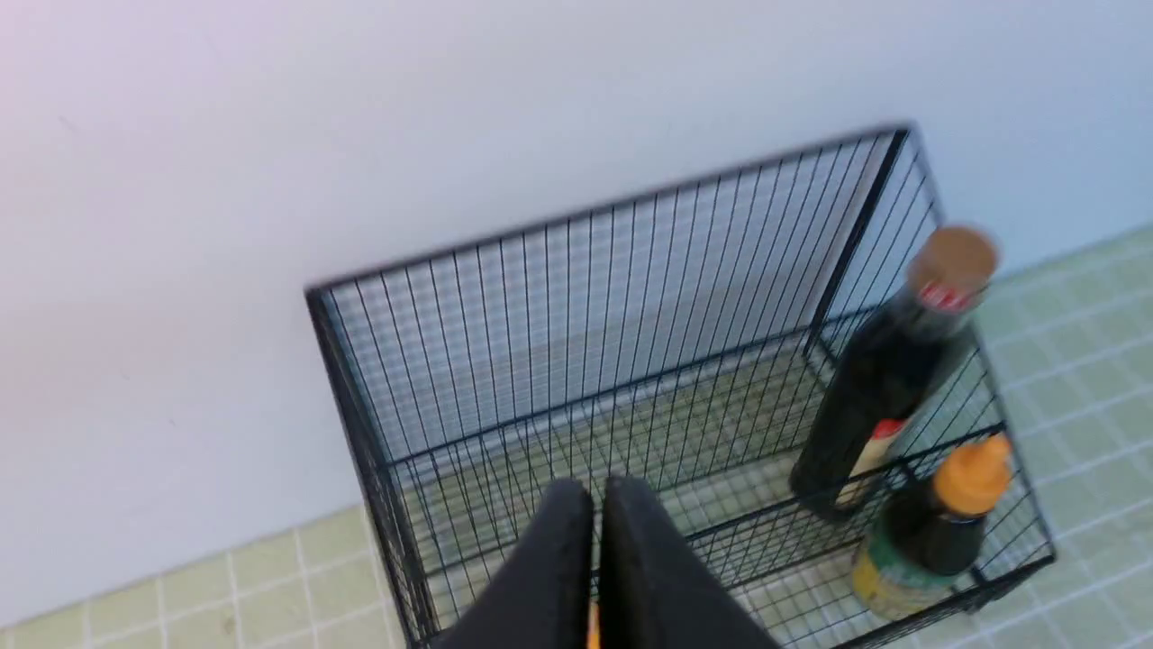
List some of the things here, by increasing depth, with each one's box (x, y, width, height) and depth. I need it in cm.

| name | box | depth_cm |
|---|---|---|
| dark bottle brown cap | [907, 226, 91, 85] | 40.3 |
| bottle with red cap | [790, 226, 207, 296] | 43.7 |
| bottle with orange cap | [852, 434, 160, 185] | 46.4 |
| black wire rack | [308, 128, 747, 519] | 61.4 |

